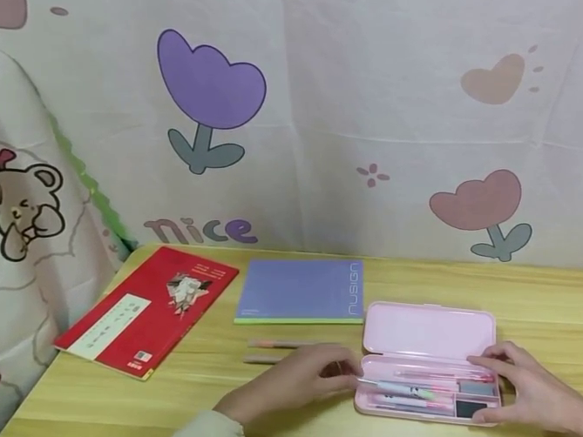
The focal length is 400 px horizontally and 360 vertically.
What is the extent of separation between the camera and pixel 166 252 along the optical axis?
813 mm

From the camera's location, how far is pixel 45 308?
656 mm

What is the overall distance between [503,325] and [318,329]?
306 millimetres

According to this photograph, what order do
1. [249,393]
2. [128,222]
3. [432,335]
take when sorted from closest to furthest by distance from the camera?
1. [249,393]
2. [432,335]
3. [128,222]

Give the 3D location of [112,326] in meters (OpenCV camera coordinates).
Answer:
(-0.271, 0.189, 0.694)

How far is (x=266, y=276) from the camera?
74.1cm

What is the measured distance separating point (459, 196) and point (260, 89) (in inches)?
13.40

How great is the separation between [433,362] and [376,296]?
0.538ft

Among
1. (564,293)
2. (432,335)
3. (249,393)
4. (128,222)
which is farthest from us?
(128,222)

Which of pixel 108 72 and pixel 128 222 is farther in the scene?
pixel 128 222

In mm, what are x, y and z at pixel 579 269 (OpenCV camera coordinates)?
(546, 109, 677)

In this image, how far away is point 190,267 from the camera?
2.541 feet

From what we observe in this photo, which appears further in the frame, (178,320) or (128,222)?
(128,222)

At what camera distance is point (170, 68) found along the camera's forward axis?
576mm

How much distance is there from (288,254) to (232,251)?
0.10 meters

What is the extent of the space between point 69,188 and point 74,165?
39 millimetres

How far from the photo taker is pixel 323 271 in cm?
73.6

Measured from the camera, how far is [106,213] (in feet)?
2.57

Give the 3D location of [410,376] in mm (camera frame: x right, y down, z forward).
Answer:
(168, 254, 550)

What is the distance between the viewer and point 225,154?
2.150 ft

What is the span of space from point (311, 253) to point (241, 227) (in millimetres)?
139

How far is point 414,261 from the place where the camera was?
73.4 cm

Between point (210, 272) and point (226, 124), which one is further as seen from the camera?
point (210, 272)
